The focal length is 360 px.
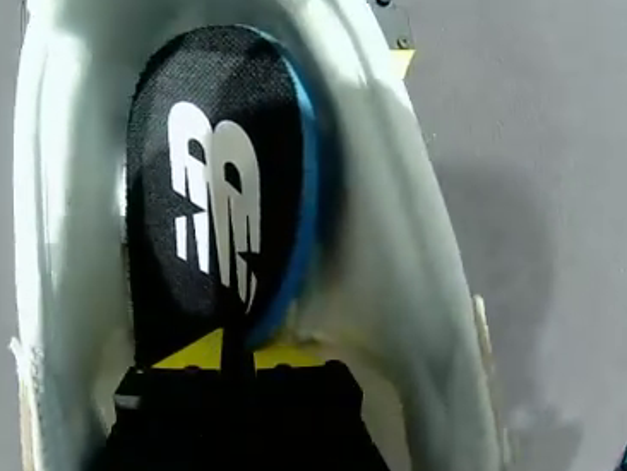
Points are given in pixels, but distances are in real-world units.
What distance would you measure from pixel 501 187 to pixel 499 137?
0.023 metres

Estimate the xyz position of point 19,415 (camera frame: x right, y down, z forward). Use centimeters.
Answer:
(-14.2, 10.0, 12.5)

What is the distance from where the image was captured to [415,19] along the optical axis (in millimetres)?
147

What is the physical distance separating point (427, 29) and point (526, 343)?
157 mm

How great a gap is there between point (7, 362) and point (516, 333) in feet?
0.816

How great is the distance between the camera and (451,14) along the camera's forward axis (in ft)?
0.489

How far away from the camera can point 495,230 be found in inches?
5.96

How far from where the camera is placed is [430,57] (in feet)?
0.483

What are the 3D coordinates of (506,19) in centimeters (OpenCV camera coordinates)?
(11.3, -11.0, 15.3)

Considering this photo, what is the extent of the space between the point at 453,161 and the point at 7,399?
0.807 ft

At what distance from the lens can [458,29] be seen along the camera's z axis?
0.149 metres

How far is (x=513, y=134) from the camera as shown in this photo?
6.01 inches

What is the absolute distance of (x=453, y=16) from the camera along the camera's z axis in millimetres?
149

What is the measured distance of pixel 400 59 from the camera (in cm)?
9.5

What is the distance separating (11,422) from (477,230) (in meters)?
0.250

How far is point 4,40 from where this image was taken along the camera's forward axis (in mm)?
120

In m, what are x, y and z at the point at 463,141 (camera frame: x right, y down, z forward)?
(0.069, -0.039, 0.149)
